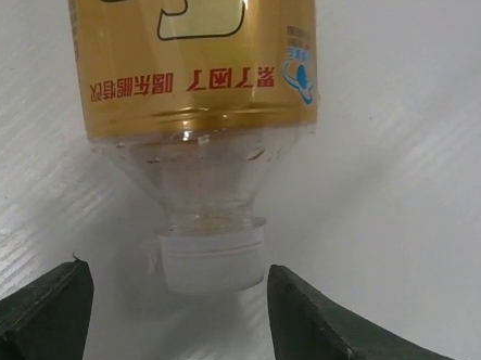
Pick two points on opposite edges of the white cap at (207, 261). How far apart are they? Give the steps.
Actual span ≈ 2.9 cm
Edges: (164, 267), (262, 254)
Span in the image = √((262 − 164)² + (267 − 254)²) = 99 px
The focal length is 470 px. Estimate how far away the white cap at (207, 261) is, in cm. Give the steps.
Depth = focal length × actual span ÷ span in the image = 470 × 2.9 ÷ 99 = 13.8 cm
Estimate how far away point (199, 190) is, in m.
0.131
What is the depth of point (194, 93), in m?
0.108
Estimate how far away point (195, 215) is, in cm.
13.4
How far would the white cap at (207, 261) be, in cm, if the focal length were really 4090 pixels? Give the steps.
Depth = focal length × actual span ÷ span in the image = 4090 × 2.9 ÷ 99 = 119.8 cm
